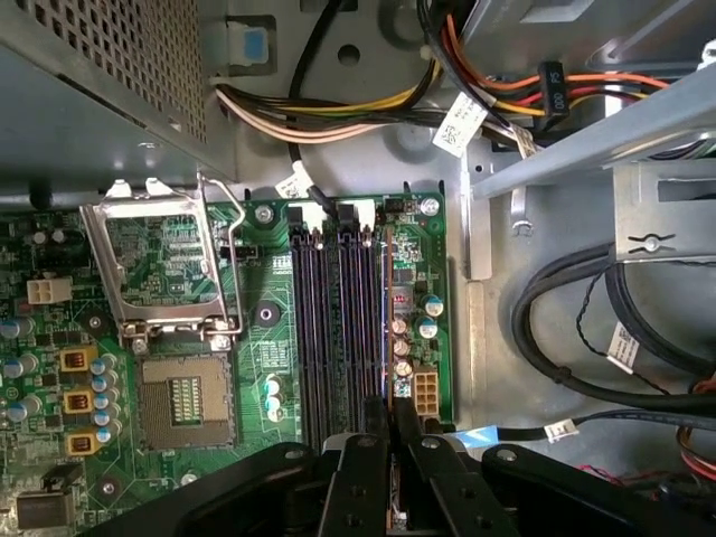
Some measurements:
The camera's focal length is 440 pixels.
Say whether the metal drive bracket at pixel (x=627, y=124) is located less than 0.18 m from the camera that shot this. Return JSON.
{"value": true}
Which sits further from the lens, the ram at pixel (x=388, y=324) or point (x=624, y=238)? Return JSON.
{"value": "ram at pixel (x=388, y=324)"}
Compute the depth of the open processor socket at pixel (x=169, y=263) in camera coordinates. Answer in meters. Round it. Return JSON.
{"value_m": 0.19}
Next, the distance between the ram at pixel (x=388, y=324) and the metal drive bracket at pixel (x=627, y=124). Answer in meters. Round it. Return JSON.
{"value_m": 0.12}
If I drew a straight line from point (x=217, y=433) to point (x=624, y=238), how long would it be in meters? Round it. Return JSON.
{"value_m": 0.18}
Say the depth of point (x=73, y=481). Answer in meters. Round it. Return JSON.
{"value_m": 0.19}
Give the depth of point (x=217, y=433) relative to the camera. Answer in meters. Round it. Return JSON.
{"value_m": 0.19}
